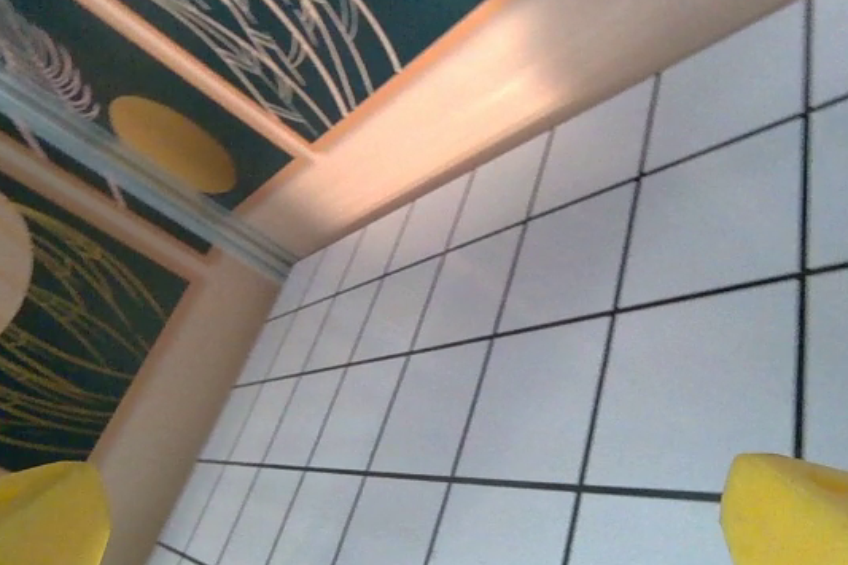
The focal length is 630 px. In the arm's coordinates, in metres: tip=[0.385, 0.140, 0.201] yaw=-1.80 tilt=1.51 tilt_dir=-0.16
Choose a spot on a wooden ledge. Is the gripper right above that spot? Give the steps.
Wooden ledge: pixel (654, 31)
Spot straight below the gripper: below the image
Gap right in the image ≈ 0.106 m
Gap up in the image ≈ 0.410 m
Image right, in the arm's axes = (cos(yaw), sin(yaw)) = (cos(-1.80), sin(-1.80)) = (-0.227, -0.974)
Image up, in the arm's axes = (-sin(yaw), cos(yaw)) = (0.974, -0.227)
Move = gap right × image right + gap up × image up = 0.106 × (-0.227, -0.974) + 0.410 × (0.974, -0.227) = (0.375, -0.196) m
Goal = tip + move = (0.385, 0.140) + (0.375, -0.196) = (0.760, -0.056) m
Distance to move = √(0.375² + (-0.196)²) = 0.423 m
Lined up (within 0.02 m)? 0.423 ≥ 0.02, so no
